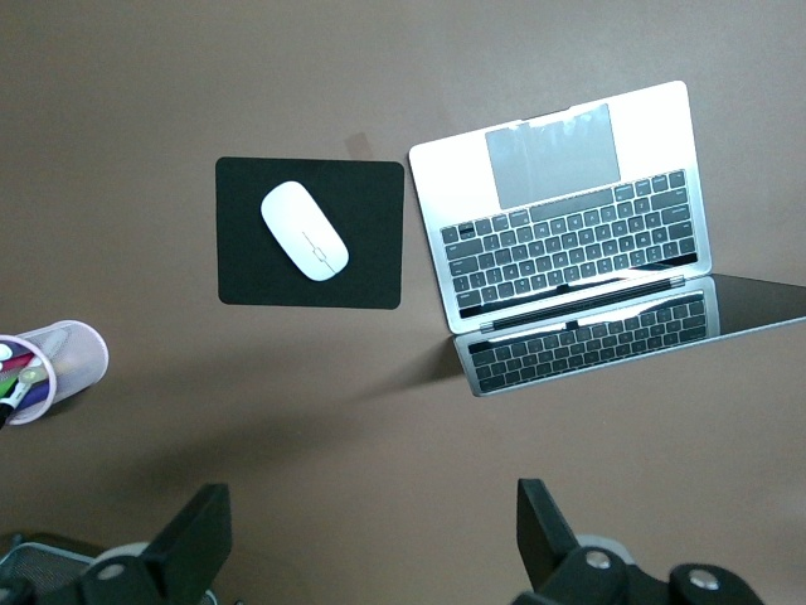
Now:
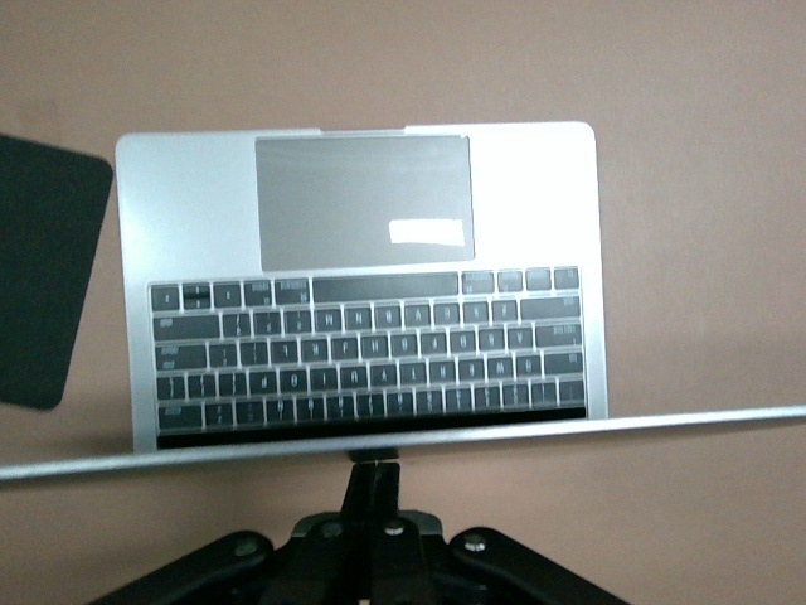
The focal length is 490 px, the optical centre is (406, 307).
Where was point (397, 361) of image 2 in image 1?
[583, 246]
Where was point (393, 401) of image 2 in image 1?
[584, 269]
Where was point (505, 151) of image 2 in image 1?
[631, 109]
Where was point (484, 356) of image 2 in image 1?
[632, 234]
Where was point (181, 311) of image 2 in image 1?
[460, 241]
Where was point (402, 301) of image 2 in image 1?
[582, 212]
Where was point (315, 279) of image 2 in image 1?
[531, 208]
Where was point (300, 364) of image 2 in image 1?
[529, 258]
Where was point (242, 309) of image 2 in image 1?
[493, 233]
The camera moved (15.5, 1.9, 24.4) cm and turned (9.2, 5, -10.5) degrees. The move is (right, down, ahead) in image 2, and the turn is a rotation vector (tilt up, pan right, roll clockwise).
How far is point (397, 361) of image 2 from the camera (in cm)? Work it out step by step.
In image 1: (583, 246)
Lens distortion: small
Without the rotation = (583, 246) rotated by (-9.2, -5, 10.5) degrees = (537, 354)
Shift in x = 537 - 397 = 140 px
Pixels from centre = 537 - 406 = 131 px
Depth = (focal length × move right - pixels from centre × move ahead) / shift = (490 × 15.5 - 131 × 24.4) / 140 = (7595 - 3196.4) / 140 = 4398.6 / 140 = 31.4 cm
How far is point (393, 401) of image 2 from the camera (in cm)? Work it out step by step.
In image 1: (584, 269)
Lens distortion: small
Without the rotation = (584, 269) rotated by (-9.2, -5, 10.5) degrees = (535, 376)
Shift in x = 535 - 393 = 142 px
Pixels from centre = 535 - 406 = 129 px
Depth = (focal length × move right - pixels from centre × move ahead) / shift = (490 × 15.5 - 129 × 24.4) / 142 = (7595 - 3147.6) / 142 = 4447.4 / 142 = 31.3 cm
